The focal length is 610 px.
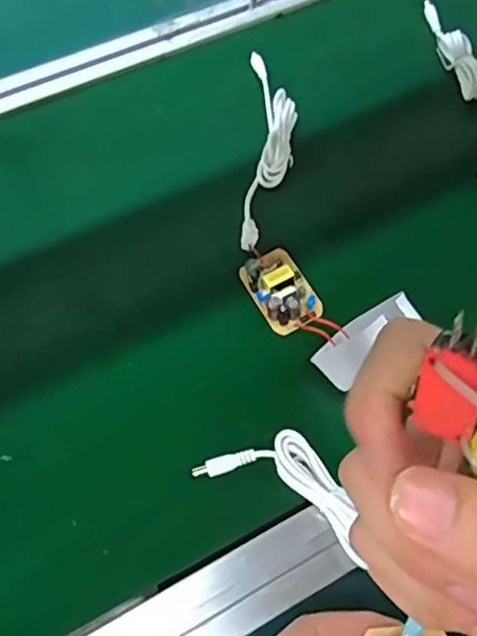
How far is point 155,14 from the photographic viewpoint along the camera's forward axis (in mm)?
979

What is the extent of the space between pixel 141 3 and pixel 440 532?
100.0 cm

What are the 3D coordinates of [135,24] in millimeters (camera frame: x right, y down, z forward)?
(-158, -450, 934)

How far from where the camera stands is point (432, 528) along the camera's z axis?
0.14m

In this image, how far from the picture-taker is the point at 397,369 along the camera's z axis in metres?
0.17

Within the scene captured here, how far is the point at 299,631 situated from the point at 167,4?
989 mm

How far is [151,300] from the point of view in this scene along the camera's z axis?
0.55 meters

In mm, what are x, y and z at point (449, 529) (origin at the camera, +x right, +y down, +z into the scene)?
(49, 50, 144)

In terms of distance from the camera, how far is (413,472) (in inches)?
5.95

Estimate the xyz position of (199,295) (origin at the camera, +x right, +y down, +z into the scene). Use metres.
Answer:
(-0.035, -0.020, 0.547)

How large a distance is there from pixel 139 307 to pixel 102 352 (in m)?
0.05

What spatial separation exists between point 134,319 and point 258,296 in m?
0.16

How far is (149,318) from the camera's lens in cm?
54.5

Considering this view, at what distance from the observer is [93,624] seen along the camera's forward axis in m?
0.33

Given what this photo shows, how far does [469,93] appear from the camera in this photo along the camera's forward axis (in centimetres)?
51.5

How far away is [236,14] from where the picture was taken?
1.913ft
